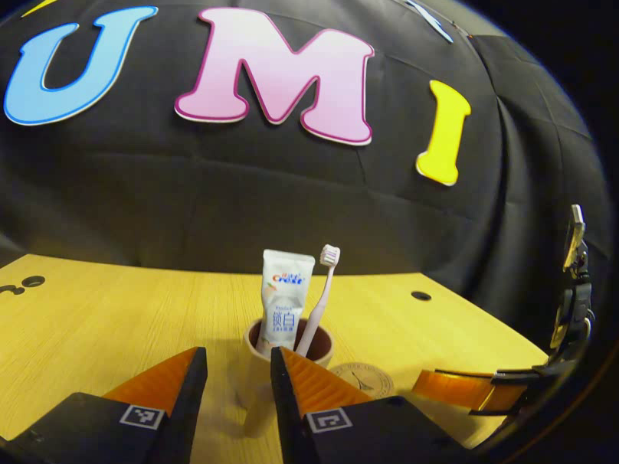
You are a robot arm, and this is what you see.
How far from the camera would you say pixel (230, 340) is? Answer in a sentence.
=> By my estimate, pixel (230, 340) is 266 mm from the camera.
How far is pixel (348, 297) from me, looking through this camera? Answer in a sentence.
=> Pixel (348, 297) appears at a camera distance of 446 mm.
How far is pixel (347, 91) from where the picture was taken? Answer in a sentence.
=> In this image, the depth of pixel (347, 91) is roughly 387 mm.
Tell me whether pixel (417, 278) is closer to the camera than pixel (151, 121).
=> no
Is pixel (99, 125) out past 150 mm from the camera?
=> yes
